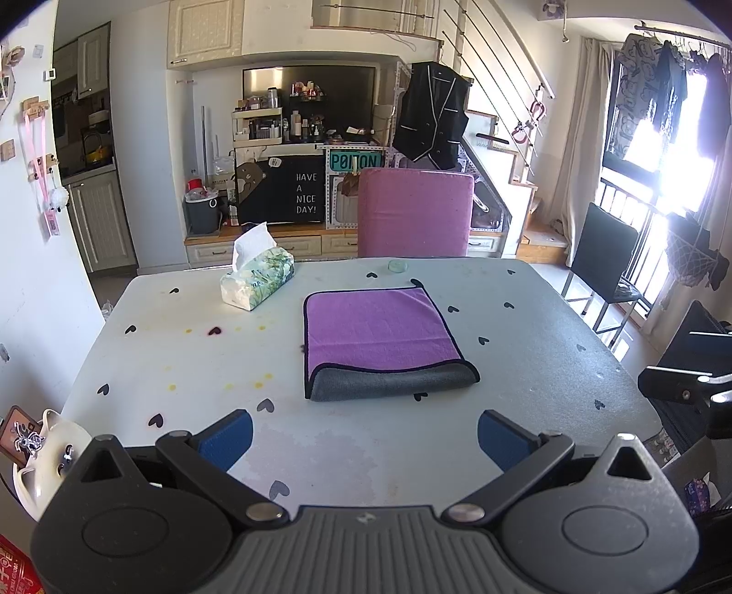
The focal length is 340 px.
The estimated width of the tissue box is 9 centimeters.
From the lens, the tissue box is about 68 centimeters away.
